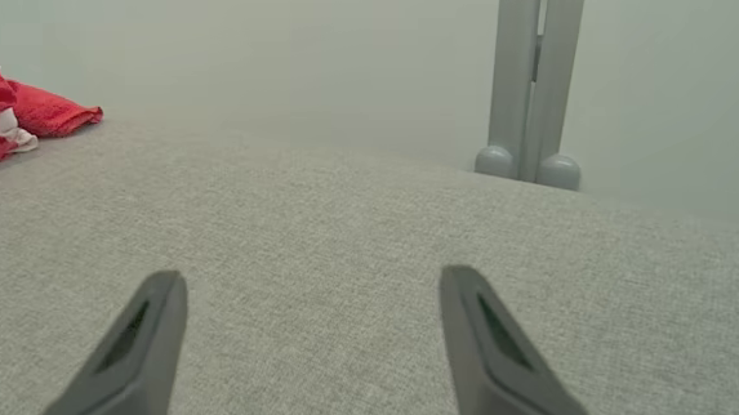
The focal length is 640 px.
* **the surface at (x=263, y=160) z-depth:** 383 millimetres
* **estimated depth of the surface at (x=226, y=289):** 258 millimetres
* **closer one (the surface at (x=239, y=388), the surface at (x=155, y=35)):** the surface at (x=239, y=388)
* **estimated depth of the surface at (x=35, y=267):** 276 millimetres
